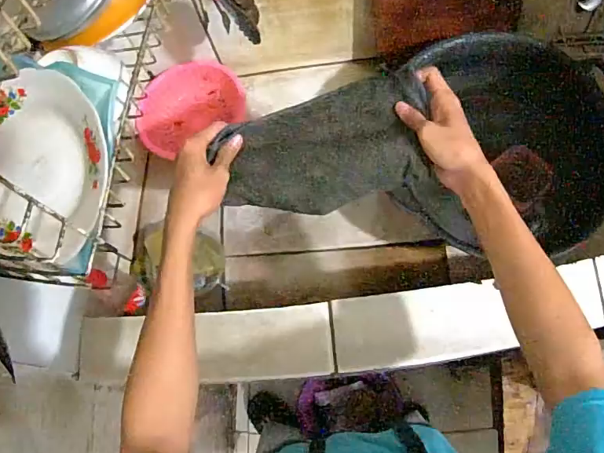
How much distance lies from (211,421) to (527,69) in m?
1.150

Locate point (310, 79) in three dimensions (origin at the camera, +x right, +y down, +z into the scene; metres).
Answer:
(0.016, -0.308, 0.979)

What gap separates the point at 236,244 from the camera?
891mm

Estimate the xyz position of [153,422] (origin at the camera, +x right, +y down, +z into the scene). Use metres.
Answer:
(-0.135, 0.181, 0.400)

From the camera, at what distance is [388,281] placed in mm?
837

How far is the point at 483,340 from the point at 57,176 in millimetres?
589

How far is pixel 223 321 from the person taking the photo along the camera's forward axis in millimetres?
659

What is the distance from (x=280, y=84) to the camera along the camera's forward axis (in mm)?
994

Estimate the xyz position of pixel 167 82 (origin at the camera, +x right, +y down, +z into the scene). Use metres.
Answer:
(-0.279, -0.290, 0.931)

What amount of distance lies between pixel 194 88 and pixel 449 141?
2.074 feet

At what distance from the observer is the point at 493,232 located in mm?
446

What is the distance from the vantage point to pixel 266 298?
0.869 m

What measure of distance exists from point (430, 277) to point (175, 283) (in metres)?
0.504

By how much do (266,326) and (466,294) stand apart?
0.934ft

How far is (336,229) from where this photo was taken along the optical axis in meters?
0.867

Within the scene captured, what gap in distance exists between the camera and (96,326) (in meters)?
0.707

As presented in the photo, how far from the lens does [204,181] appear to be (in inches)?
19.90
